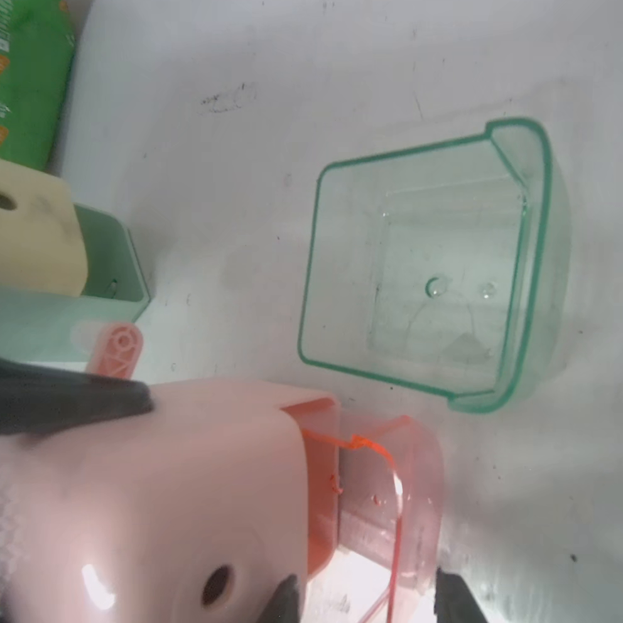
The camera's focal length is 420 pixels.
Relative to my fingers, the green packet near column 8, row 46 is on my left.
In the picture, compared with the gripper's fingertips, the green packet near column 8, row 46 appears higher.
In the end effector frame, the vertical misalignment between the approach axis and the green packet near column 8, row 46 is 12.5 cm up.
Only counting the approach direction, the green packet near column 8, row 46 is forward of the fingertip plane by 22.2 cm.
